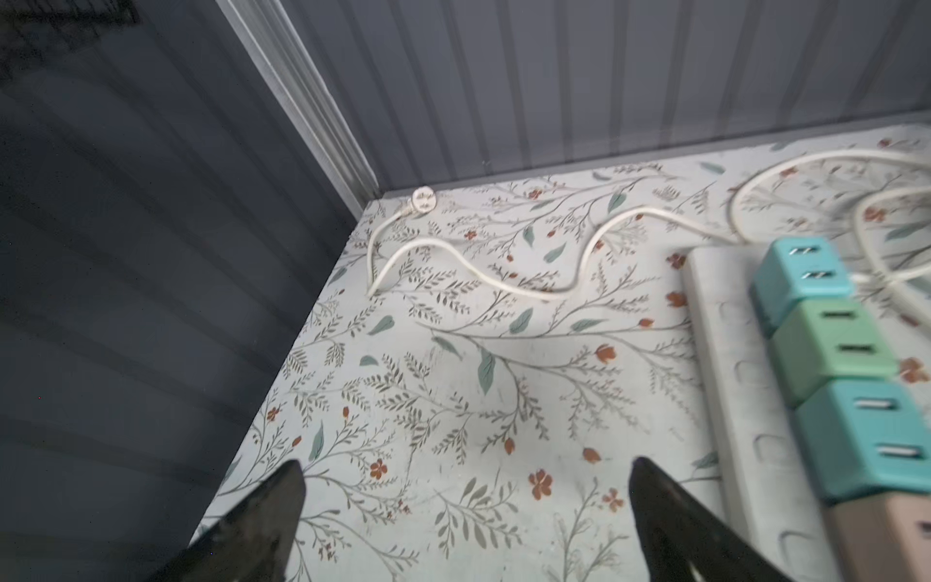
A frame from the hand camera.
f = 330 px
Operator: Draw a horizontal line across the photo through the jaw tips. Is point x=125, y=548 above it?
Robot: no
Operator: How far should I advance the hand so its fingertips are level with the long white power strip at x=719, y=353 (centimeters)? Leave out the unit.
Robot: 10.7
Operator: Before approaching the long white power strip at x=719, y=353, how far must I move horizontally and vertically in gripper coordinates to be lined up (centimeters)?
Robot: right by 16.3; down by 4.0
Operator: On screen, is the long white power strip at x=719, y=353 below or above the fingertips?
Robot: above
